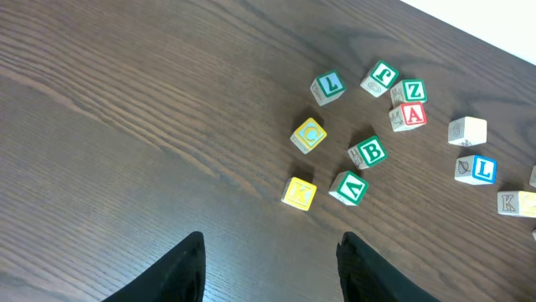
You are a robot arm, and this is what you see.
Operator: Gripper needs to go left or right to reach the yellow cube @ <300, 190>? Use a full sentence.
Robot: Relative to my fingers, the yellow cube @ <300, 190> is on my right.
Operator: Distance of the red-faced cube @ <406, 116> from the gripper fingertips? Tell me briefly.
Robot: Distance from the fingertips to the red-faced cube @ <406, 116>: 30.7 cm.
Operator: How far away along the pointing direction is the green-faced cube @ <328, 87> from the gripper fingertips? Use a full sentence.
Robot: Ignoring sideways offset, the green-faced cube @ <328, 87> is ahead of the fingertips along the gripper's axis by 26.4 cm.
Operator: How far forward, along the gripper's axis, is the yellow cube @ <300, 190> from the tips of the jaws? Use a full sentence.
Robot: Projected onto the approach axis, the distance from the fingertips to the yellow cube @ <300, 190> comes to 18.8 cm.
Operator: Estimate how far the green-faced cube @ <328, 87> sits to the left or right of the gripper tips. Use a full sentence.
Robot: For the fingers to line up with the green-faced cube @ <328, 87>, the hand should shift 7.2 cm to the right.
